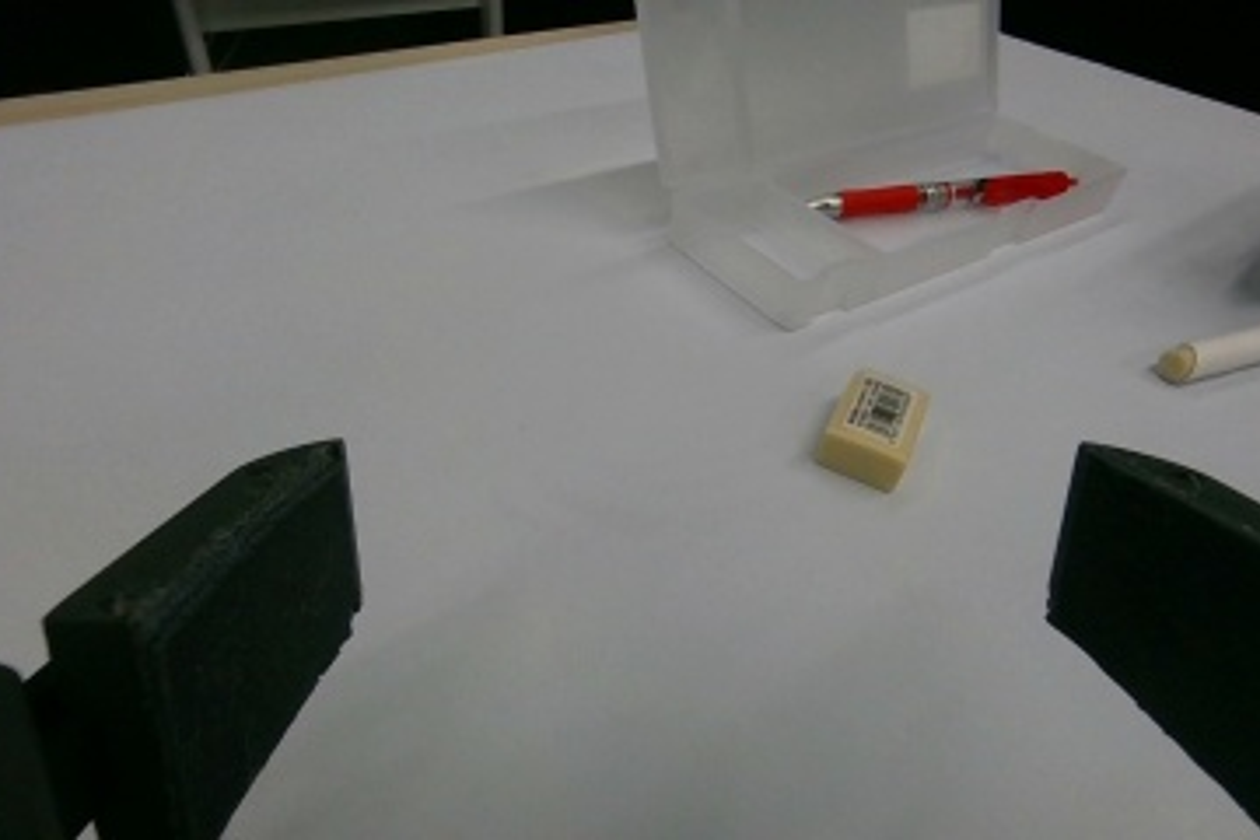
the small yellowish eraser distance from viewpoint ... 201 mm.
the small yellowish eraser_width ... 23 mm.
